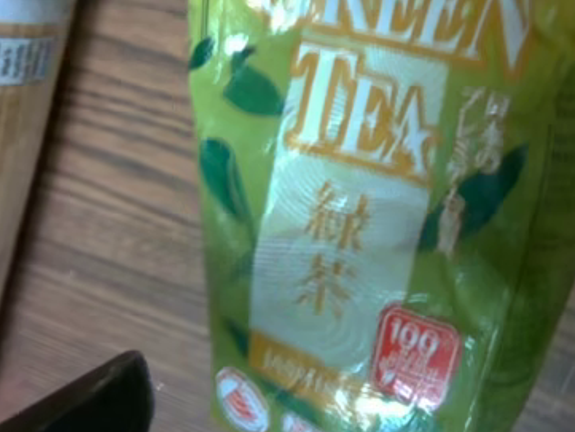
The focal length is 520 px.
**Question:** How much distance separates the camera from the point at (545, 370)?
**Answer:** About 12.1 centimeters from the camera.

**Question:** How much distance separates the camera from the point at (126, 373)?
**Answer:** About 9.3 centimeters from the camera.

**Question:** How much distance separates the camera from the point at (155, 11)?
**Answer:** About 12.0 centimeters from the camera.

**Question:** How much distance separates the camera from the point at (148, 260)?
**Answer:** About 15.5 centimeters from the camera.

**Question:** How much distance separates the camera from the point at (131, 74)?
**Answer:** About 13.0 centimeters from the camera.

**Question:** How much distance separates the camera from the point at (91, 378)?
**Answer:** About 8.8 centimeters from the camera.

